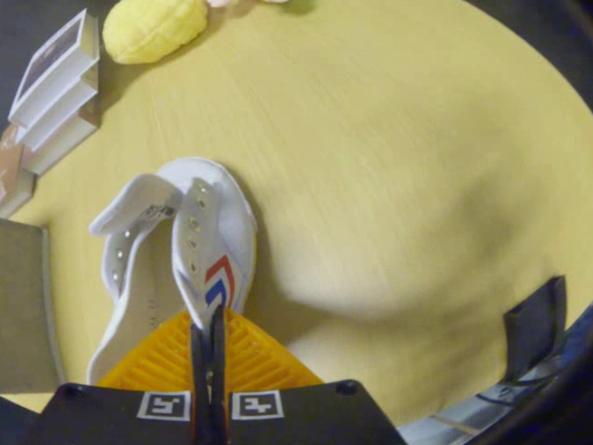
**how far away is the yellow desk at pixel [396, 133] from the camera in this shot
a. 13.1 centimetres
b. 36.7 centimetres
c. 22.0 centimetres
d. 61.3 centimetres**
c.

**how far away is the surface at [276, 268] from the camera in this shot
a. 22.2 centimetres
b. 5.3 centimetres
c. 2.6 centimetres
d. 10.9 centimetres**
a.

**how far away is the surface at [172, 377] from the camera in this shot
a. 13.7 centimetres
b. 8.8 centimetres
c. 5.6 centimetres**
b.

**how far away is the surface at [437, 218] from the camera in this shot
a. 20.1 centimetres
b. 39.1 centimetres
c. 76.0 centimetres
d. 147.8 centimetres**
a.

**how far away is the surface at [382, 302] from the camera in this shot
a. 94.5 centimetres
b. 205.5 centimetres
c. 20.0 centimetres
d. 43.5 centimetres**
c.

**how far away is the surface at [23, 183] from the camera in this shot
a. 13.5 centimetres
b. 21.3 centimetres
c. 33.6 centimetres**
c.

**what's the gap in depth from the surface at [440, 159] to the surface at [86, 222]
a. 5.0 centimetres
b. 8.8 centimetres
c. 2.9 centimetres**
b.

